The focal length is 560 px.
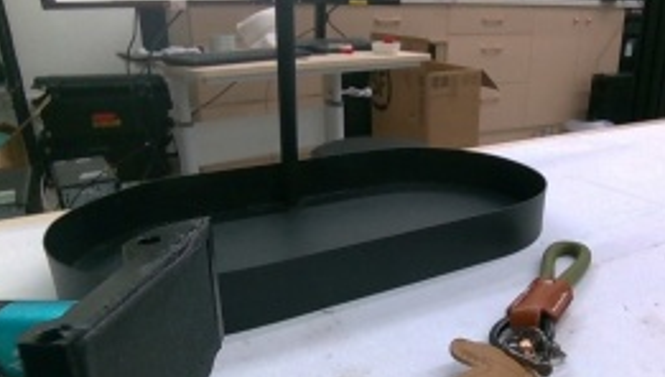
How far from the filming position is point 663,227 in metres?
0.341

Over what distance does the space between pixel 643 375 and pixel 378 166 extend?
0.266m

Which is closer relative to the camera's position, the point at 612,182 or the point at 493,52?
the point at 612,182

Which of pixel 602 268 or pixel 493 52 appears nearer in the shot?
pixel 602 268

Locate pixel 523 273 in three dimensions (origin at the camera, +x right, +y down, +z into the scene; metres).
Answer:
(0.104, 0.046, 0.288)

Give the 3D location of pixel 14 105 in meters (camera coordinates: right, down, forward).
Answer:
(-1.383, -0.358, 2.629)

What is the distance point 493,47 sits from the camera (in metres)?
2.838

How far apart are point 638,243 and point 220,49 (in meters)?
1.664

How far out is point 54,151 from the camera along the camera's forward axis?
2.603 metres

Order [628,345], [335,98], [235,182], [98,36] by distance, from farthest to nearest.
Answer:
[98,36], [335,98], [235,182], [628,345]

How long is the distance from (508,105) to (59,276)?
297.2 centimetres

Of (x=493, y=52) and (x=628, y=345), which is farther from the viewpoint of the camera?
(x=493, y=52)

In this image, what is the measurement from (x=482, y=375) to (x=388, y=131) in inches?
91.05

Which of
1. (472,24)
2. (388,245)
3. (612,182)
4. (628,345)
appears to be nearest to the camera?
(628,345)

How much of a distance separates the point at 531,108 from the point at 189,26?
1942mm

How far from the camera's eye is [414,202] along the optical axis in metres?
0.403

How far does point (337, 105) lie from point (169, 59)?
0.694 m

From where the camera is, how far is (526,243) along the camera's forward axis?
32.1cm

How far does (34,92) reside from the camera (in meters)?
2.882

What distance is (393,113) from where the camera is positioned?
2.406m

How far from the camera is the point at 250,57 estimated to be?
1.638 meters

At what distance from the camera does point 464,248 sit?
295 mm

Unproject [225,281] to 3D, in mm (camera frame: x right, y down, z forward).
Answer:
(-44, 40, 239)
